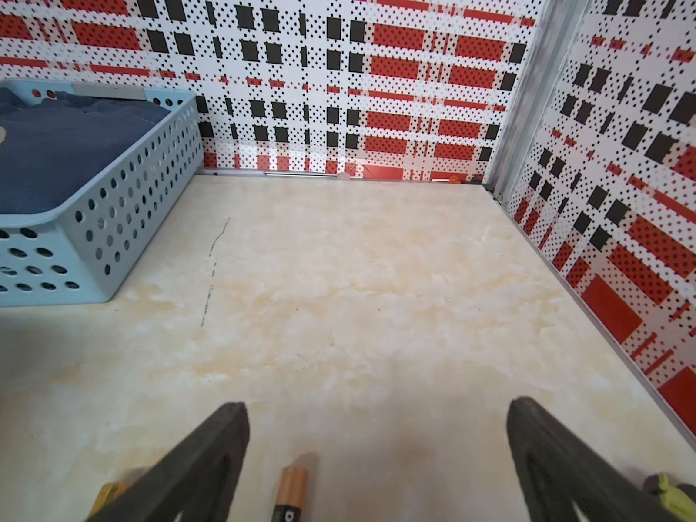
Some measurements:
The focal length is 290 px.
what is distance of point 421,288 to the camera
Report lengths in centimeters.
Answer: 28.6 cm
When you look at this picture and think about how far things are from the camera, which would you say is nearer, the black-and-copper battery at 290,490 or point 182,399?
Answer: The black-and-copper battery at 290,490
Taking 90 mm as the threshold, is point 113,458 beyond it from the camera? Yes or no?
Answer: Yes
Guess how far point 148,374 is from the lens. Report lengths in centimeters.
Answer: 21.5 cm
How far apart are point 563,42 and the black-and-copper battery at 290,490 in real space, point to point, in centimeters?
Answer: 53.6 cm
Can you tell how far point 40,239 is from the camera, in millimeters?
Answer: 211 mm
